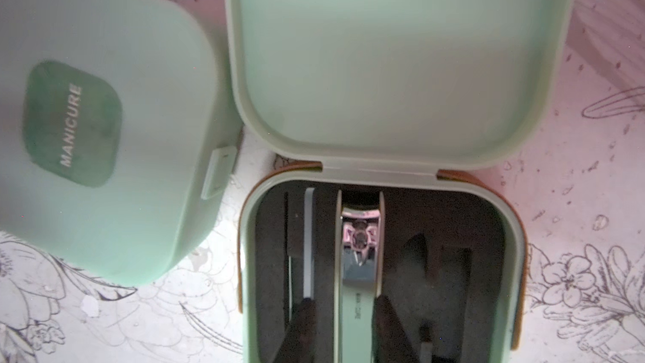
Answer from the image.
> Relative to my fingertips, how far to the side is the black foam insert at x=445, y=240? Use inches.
1.5 in right.
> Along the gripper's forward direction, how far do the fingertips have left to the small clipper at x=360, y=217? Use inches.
Looks like 0.7 in.
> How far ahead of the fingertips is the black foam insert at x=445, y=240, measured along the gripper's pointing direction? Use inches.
Around 0.8 in forward.
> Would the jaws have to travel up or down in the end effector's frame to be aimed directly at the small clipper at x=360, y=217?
It's up.
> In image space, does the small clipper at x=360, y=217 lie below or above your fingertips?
In the image, the small clipper at x=360, y=217 is above the fingertips.
